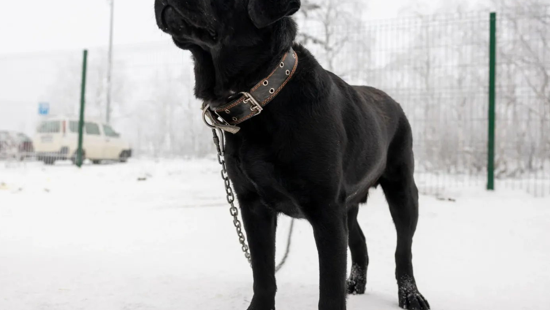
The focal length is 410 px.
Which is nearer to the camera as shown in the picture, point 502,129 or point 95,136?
point 502,129

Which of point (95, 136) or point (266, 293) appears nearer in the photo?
point (266, 293)

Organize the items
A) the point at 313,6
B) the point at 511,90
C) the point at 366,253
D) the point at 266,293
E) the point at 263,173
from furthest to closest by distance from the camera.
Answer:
the point at 313,6 > the point at 511,90 > the point at 366,253 > the point at 266,293 > the point at 263,173

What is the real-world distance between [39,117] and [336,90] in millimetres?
11138

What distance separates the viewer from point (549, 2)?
9.23m

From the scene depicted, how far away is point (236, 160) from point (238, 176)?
4.0 inches

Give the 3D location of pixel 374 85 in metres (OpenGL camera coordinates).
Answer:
(1.79, 1.27, -7.65)

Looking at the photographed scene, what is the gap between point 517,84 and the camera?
734 centimetres

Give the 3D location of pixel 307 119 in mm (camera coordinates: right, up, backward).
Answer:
(142, 157, -1846)

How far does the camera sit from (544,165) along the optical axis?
24.3 feet

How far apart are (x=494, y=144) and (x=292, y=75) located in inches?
257

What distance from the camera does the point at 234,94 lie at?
188 cm

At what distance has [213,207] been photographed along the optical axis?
20.2ft

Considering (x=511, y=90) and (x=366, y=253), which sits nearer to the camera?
(x=366, y=253)

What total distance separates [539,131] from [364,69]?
3063 millimetres

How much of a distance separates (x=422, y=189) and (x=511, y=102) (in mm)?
2095

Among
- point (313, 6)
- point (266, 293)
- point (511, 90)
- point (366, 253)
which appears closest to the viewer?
point (266, 293)

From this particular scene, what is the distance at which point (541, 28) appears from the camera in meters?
7.52

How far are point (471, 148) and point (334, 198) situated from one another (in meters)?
6.33

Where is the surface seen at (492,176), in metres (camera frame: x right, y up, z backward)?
(3.45, -0.33, -6.91)

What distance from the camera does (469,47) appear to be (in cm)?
735

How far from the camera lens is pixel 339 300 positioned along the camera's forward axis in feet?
5.97

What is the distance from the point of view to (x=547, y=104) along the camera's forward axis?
288 inches
